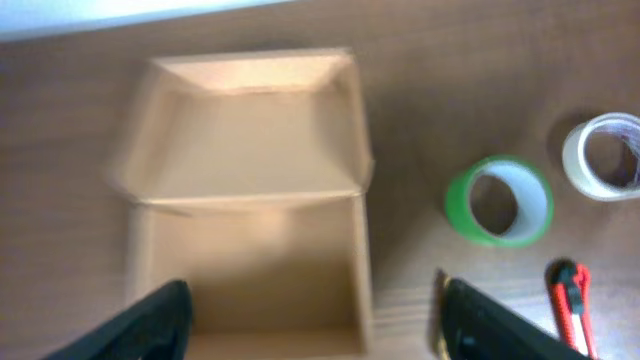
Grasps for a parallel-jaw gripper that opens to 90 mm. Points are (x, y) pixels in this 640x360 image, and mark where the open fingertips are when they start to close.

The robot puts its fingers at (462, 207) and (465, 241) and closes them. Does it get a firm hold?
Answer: No

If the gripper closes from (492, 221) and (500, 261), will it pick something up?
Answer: Yes

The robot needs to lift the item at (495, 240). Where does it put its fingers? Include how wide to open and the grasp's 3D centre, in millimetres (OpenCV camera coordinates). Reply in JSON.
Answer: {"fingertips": [[499, 227], [507, 254]], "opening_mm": 28, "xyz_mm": [193, 63, 340]}

